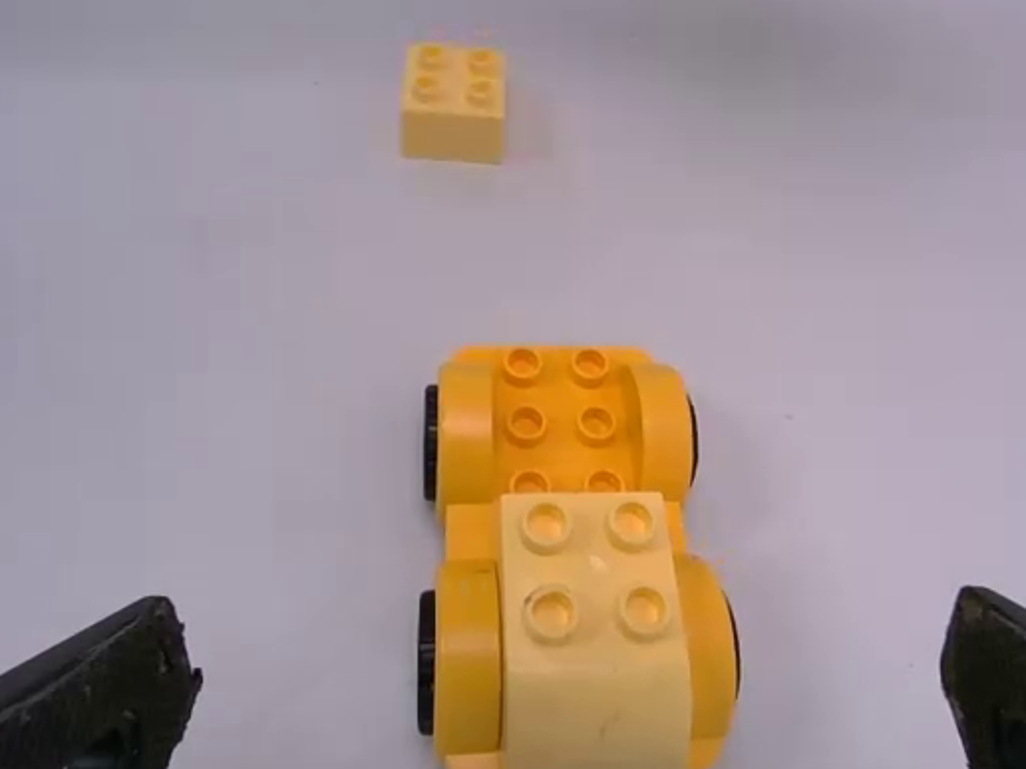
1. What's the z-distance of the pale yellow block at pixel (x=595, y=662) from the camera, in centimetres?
approx. 13.3 centimetres
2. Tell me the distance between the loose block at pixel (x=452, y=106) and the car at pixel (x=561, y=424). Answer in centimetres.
approx. 11.6 centimetres
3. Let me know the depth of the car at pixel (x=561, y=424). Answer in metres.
approx. 0.180 metres
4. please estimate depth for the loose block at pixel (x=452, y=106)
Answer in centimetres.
approx. 24.2 centimetres
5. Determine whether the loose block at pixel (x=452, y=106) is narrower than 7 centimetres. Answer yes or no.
yes
